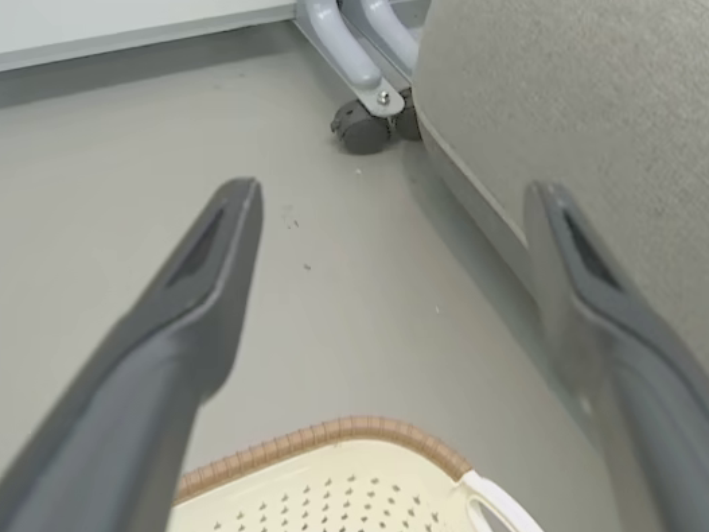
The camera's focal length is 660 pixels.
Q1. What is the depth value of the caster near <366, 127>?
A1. 68.5 centimetres.

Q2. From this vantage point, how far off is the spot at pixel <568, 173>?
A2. 43.6 centimetres.

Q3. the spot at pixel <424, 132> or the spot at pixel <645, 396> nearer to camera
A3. The spot at pixel <645, 396>.

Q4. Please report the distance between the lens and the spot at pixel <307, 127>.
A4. 72.5 centimetres.

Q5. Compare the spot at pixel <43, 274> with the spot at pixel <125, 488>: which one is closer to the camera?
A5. The spot at pixel <125, 488>.

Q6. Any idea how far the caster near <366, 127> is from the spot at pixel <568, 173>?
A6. 29.3 centimetres.

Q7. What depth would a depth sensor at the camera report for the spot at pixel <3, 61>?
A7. 63.8 centimetres.

